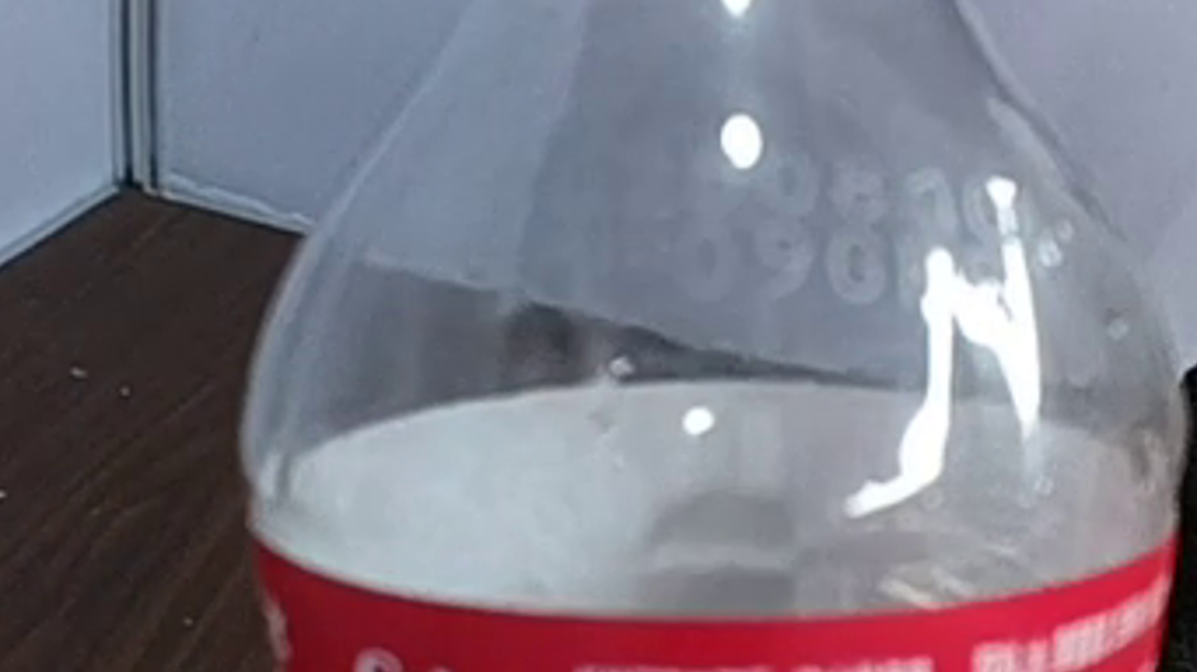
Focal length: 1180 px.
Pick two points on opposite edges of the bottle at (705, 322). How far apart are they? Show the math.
Actual span: about 4.9 cm
Edge pixels: (267, 322), (1156, 322)
Apparent span = 1156 - 267 = 889 px
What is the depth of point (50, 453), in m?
0.542
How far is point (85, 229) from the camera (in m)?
0.745
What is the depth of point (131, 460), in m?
0.551
